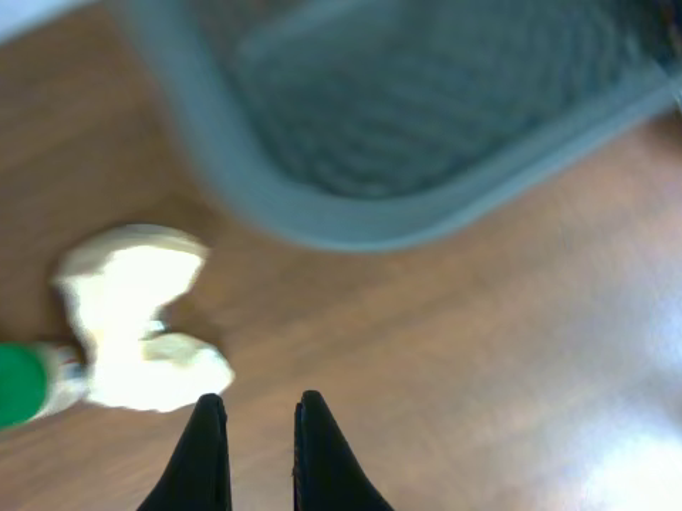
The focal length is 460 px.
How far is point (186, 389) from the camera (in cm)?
40.3
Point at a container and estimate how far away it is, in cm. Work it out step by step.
Location: (22, 381)
Endpoints: (10, 343), (30, 420)
Span in the image = sqrt((30 - 10)^2 + (420 - 343)^2) = 80 px
Physical span: about 6.3 cm
Distance = focal length * physical span / span in the image = 460 * 6.3 / 80 = 36.2 cm
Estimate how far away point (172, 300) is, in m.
0.447
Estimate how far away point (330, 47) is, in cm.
45.2
